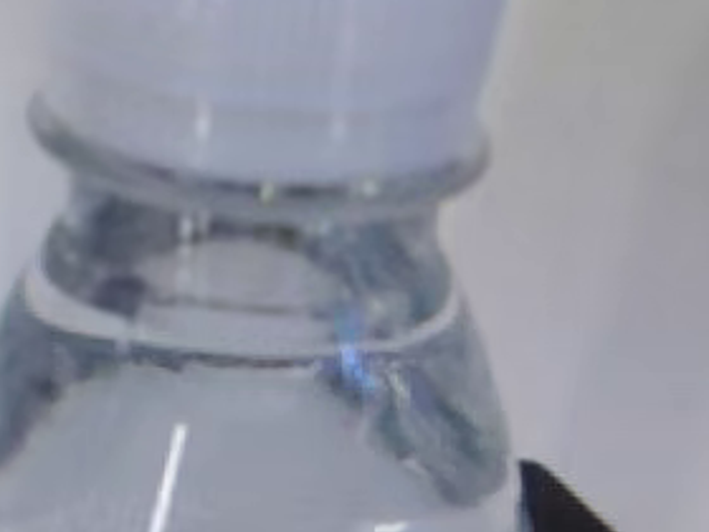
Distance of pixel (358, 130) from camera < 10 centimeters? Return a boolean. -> false
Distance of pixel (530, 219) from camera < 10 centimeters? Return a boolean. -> false
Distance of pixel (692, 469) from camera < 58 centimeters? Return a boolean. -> true
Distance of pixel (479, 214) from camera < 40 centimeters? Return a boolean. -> true
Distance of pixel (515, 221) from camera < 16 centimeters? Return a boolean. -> false
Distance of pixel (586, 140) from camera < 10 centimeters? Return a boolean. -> false
